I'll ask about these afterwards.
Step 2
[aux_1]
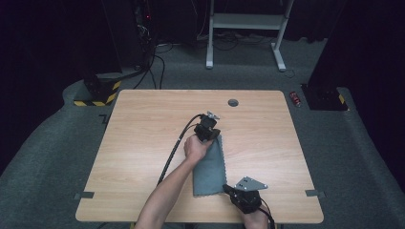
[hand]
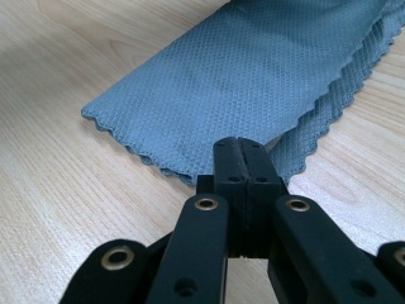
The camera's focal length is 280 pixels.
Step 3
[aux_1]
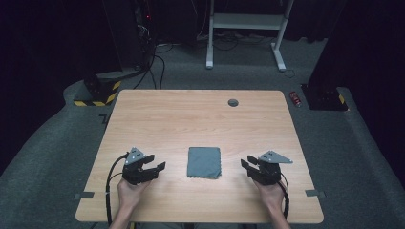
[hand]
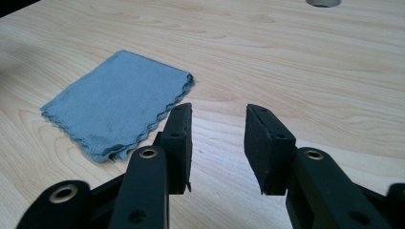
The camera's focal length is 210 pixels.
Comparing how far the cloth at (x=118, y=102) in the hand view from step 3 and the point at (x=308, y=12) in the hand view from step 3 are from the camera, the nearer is the cloth at (x=118, y=102) in the hand view from step 3.
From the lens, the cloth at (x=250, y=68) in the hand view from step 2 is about 18 centimeters away.
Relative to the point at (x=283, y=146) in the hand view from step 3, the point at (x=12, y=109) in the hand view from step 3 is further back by 17 centimeters.
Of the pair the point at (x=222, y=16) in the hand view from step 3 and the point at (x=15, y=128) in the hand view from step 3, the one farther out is the point at (x=222, y=16) in the hand view from step 3.
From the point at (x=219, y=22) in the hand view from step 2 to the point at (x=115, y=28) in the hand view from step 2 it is 9 centimeters.
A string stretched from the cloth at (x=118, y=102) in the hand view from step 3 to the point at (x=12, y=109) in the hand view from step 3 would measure 13 centimeters.
